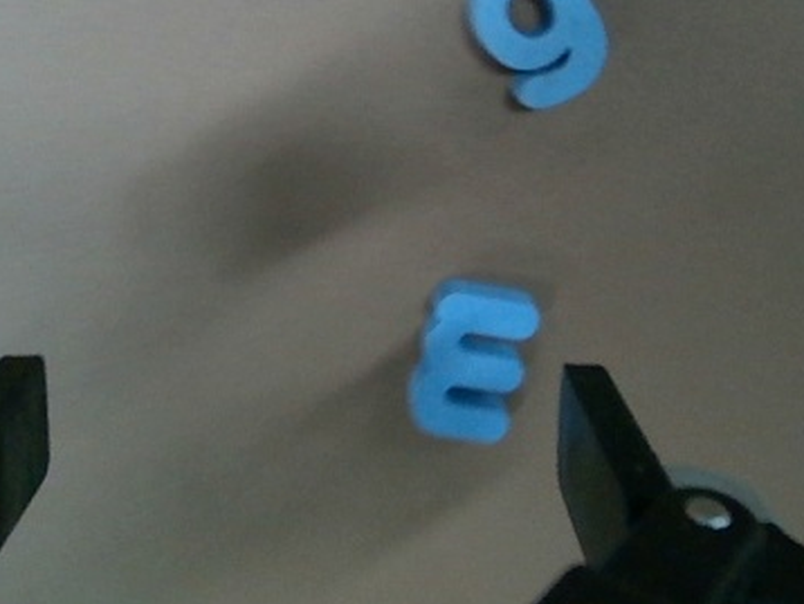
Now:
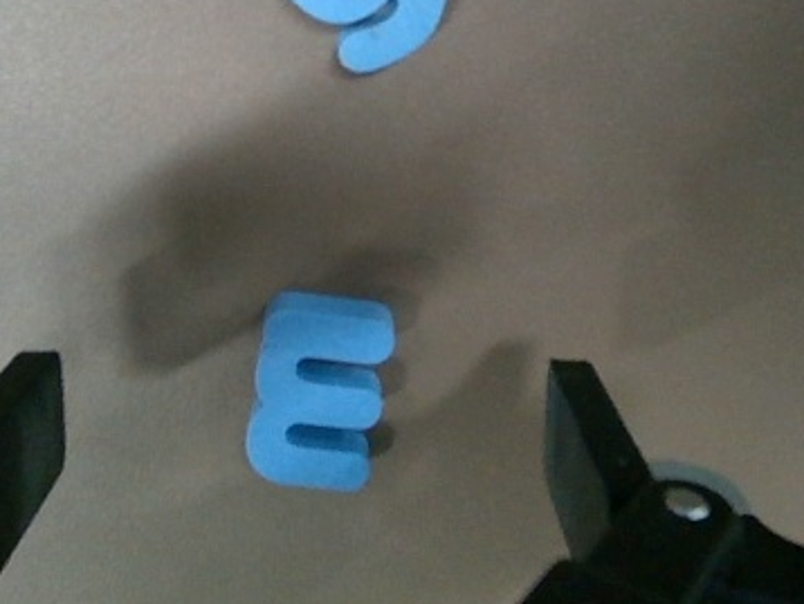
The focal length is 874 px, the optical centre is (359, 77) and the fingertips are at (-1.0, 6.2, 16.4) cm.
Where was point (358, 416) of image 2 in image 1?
[503, 382]
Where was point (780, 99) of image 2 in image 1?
out of view
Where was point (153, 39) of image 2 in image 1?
[363, 71]
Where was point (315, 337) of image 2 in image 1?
[475, 317]
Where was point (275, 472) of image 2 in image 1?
[432, 425]
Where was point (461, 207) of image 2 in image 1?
[597, 219]
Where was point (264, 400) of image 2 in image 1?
[429, 366]
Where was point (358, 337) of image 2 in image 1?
[509, 319]
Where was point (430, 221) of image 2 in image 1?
[572, 227]
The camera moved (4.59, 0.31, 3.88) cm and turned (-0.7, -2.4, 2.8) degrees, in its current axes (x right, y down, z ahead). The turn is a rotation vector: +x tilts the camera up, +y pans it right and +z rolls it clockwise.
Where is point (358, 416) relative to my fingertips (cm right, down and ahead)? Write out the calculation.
Same point in image 1: (503, 382)
Lens distortion: small
Corrected for the turn = (503, 382) rotated by (0.7, 2.4, -2.8) degrees = (555, 364)
Parallax in x = 555 - 358 = 197 px
Pixels from centre = 555 - 359 = 196 px
Depth = (focal length × move right - pixels from centre × move ahead) / parallax = (874 × 4.59 - 196 × 3.88) / 197 = (4011.66 - 760.48) / 197 = 3251.18 / 197 = 16.5 cm
Right of the camera = (x - centre x) × depth / focal length = (358 - 359) × 16.5 / 874 = 0.0 cm
Down from the camera = (y - centre y) × depth / focal length = (416 - 77) × 16.5 / 874 = 6.4 cm
Offset = (right, down, depth) - fingertips = (0.0, 6.4, 16.5) - (-1.0, 6.2, 16.4) = (1.0, 0.2, 0.1) cm
If I closed now, would that point be between the fingertips? yes
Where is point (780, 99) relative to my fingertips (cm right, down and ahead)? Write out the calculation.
Same point in image 1: out of view, so can't triangulate
Depth by eye ≈ 15.8 cm
Right of the camera = (x - centre x) × depth / focal length = (780 - 359) × 15.8 / 874 = 7.6 cm
Down from the camera = (y - centre y) × depth / focal length = (99 - 77) × 15.8 / 874 = 0.4 cm
Offset = (right, down, depth) - fingertips = (7.6, 0.4, 15.8) - (-1.0, 6.2, 16.4) = (8.6, -5.8, -0.6) cm
If I closed now, would that point be between the fingertips? no
